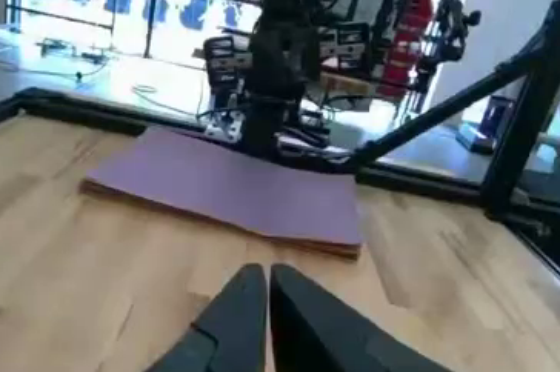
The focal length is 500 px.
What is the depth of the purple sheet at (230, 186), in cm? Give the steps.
Real size ≈ 31.2 cm
Opposite edges: (112, 157), (357, 218)
Size in pixels = √((357 - 112)² + (218 - 157)²) = 252 px
Depth = focal length × real size / size in pixels = 500 × 31.2 / 252 = 61.9 cm
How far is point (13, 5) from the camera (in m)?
4.085
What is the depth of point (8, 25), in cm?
414.0
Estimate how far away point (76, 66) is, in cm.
398.7
